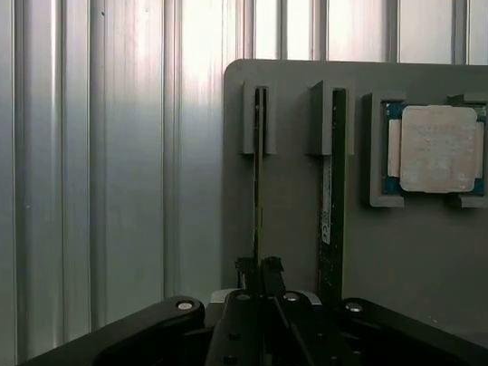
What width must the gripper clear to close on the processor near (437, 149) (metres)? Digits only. 0.049
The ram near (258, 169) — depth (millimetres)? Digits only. 171
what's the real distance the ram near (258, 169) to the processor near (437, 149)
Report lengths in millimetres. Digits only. 89
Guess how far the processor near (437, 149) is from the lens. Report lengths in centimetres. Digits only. 17.4
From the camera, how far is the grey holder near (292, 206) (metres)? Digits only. 0.186
